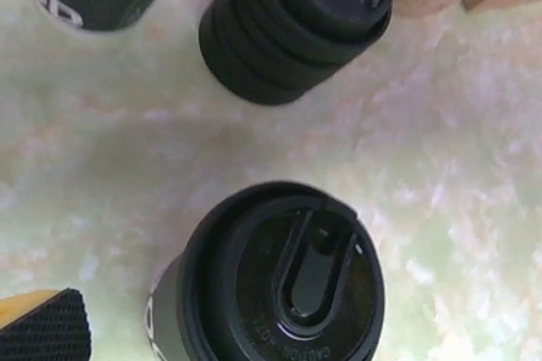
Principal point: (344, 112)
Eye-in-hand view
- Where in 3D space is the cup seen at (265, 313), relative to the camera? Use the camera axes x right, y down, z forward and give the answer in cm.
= [-2.9, 7.2, 19.8]
